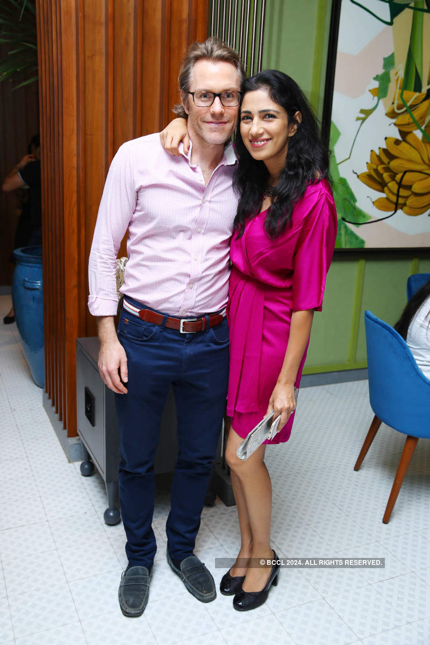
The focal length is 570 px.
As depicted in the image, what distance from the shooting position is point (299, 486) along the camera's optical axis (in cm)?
269

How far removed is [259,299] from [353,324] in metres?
2.46

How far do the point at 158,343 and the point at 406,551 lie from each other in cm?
137

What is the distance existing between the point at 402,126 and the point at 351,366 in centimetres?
168

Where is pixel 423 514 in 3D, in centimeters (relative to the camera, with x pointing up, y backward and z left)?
(-86, -255, -93)

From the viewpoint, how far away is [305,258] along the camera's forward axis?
5.35 ft

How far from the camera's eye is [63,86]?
2.39 m

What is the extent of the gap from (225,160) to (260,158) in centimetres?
17

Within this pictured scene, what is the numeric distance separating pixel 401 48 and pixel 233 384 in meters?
2.86

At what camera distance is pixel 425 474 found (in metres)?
2.90

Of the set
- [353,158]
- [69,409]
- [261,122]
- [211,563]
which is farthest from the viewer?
[353,158]

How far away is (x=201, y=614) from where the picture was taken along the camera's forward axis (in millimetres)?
1891

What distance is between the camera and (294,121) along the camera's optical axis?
165cm

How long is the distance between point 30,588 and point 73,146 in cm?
176

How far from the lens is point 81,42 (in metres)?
2.37

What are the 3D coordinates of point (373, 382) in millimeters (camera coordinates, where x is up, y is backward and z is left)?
(-274, -2605, -725)

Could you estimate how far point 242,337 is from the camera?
1.82 meters

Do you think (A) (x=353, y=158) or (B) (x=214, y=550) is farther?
(A) (x=353, y=158)

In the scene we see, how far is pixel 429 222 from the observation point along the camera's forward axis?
4.11 m

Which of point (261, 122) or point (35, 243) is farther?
point (35, 243)

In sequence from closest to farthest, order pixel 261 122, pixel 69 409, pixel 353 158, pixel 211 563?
pixel 261 122
pixel 211 563
pixel 69 409
pixel 353 158

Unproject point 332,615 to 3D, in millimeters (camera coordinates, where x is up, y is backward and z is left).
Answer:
(-986, -1914, -395)
